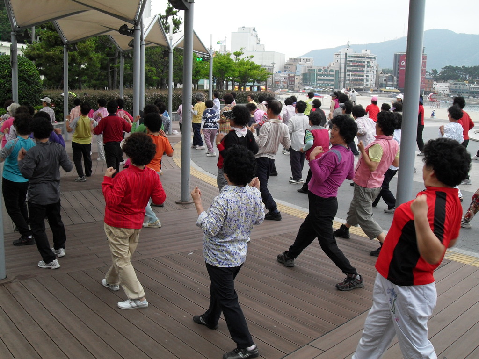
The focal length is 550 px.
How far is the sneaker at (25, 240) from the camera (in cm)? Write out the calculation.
Edges: (12, 242), (34, 240)
True span across the line of sight ≈ 25.4 cm
Span in the image = √((34 - 12)² + (242 - 240)²) = 22 px
Distance = focal length × true span / span in the image = 550 × 25.4 / 22 = 635.0 cm
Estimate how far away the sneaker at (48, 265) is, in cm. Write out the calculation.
Edges: (37, 265), (59, 263)
True span across the line of sight ≈ 21.8 cm
Span in the image = √((59 - 37)² + (265 - 263)²) = 22 px
Distance = focal length × true span / span in the image = 550 × 21.8 / 22 = 545.0 cm
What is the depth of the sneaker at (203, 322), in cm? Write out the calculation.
Edges: (192, 316), (217, 327)
True span across the line of sight ≈ 21.2 cm
Span in the image = √((217 - 192)² + (327 - 316)²) = 27 px
Distance = focal length × true span / span in the image = 550 × 21.2 / 27 = 431.9 cm
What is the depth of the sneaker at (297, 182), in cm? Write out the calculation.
Edges: (288, 181), (303, 181)
True span across the line of sight ≈ 28.2 cm
Span in the image = 303 - 288 = 15 px
Distance = focal length × true span / span in the image = 550 × 28.2 / 15 = 1034.0 cm
